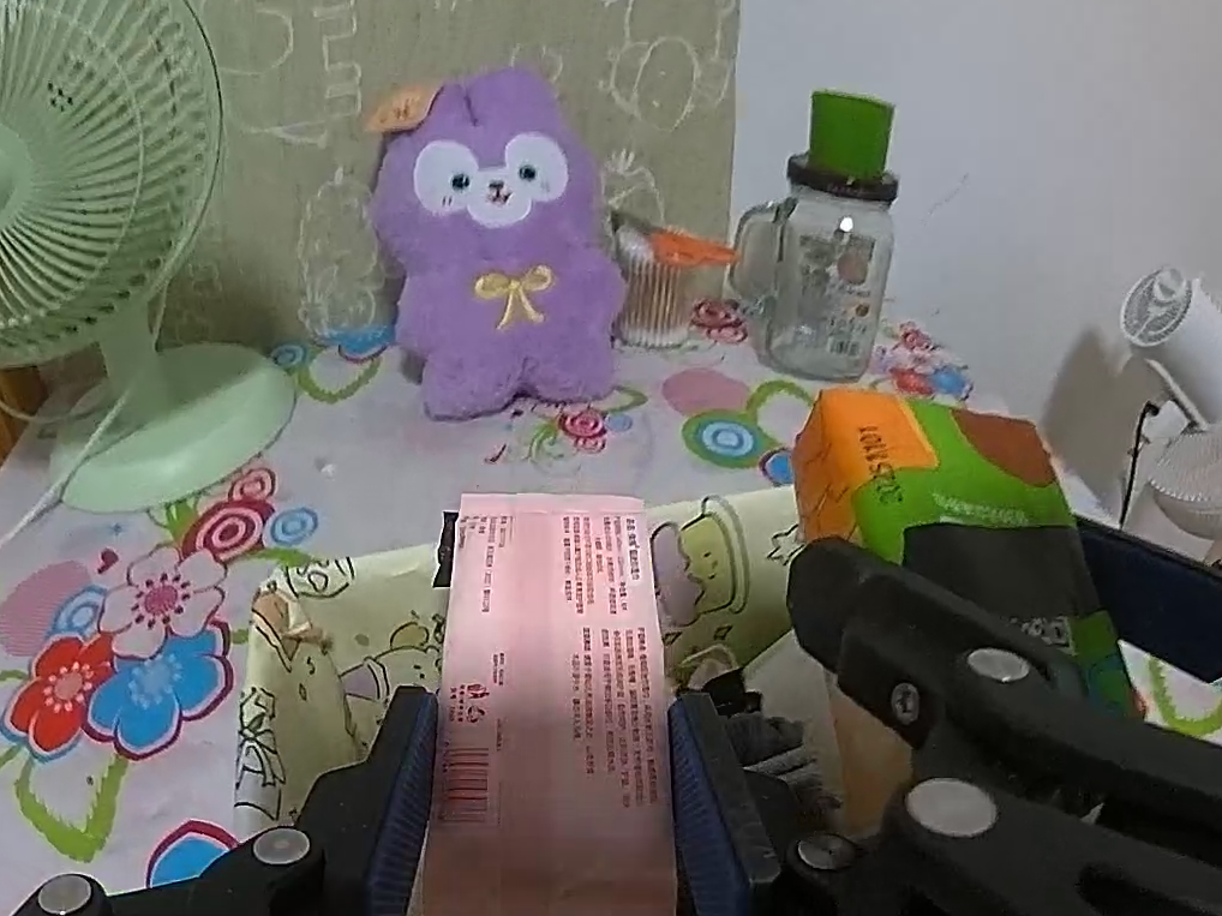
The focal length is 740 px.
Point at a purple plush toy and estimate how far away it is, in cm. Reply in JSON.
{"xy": [486, 196], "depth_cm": 39.5}
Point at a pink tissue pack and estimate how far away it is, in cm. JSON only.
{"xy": [546, 856], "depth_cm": 10.4}
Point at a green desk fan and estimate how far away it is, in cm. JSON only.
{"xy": [12, 130], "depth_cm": 20.7}
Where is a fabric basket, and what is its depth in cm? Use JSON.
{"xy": [340, 634], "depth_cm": 21.1}
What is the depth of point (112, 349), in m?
0.378
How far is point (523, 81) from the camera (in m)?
0.420
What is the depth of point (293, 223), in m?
0.474
